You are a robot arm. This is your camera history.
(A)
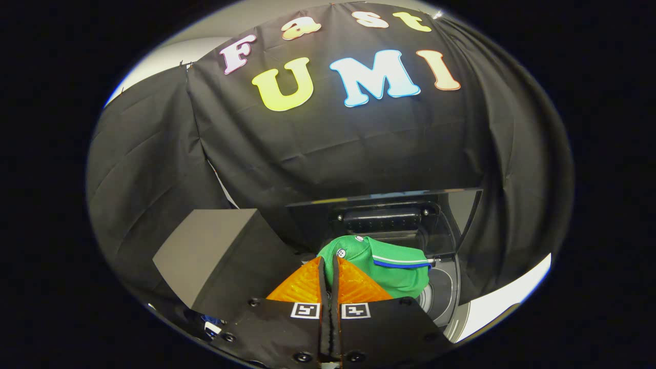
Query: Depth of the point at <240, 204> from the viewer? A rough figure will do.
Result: approx. 1.00 m
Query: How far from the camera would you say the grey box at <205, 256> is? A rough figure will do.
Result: approx. 0.23 m
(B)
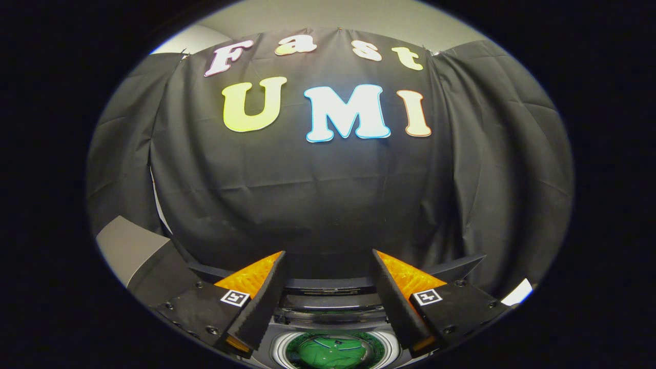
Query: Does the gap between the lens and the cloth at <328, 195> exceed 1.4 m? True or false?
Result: false
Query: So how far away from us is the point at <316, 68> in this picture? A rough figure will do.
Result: approx. 0.58 m
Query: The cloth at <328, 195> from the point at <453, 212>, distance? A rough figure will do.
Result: approx. 0.62 m
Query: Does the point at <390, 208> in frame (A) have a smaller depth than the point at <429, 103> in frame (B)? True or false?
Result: true
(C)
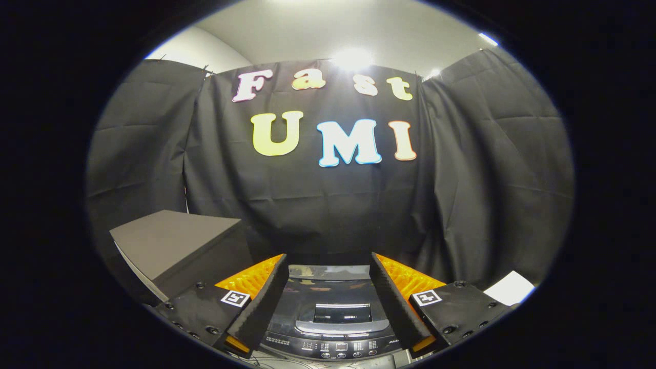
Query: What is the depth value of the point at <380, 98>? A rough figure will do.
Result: approx. 0.93 m
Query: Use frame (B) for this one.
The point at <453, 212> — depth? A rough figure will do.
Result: approx. 0.66 m
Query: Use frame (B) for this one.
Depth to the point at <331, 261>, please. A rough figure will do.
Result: approx. 0.78 m
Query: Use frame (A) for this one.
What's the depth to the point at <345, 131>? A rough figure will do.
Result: approx. 0.73 m
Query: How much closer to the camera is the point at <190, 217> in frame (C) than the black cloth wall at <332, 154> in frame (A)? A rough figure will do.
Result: 0.47 m
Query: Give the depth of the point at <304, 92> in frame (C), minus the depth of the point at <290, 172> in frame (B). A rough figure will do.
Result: 0.23 m
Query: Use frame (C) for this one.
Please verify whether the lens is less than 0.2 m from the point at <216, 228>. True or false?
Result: false
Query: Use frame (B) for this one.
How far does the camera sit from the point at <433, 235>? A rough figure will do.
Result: approx. 0.79 m
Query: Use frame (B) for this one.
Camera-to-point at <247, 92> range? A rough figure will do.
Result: approx. 0.58 m
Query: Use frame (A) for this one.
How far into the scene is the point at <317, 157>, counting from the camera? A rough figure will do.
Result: approx. 0.82 m
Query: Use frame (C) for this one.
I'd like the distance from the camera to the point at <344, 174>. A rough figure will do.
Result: approx. 0.91 m
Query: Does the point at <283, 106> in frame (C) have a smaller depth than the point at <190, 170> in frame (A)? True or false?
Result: false
